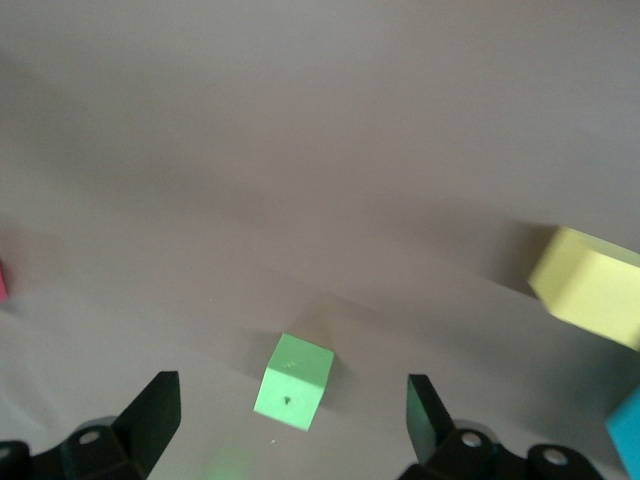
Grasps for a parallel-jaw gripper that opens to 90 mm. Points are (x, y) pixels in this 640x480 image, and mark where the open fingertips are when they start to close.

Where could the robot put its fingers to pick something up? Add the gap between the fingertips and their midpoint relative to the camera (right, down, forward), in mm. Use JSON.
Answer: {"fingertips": [[259, 366], [331, 394]], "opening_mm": 81, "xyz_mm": [-28, 146, 406]}

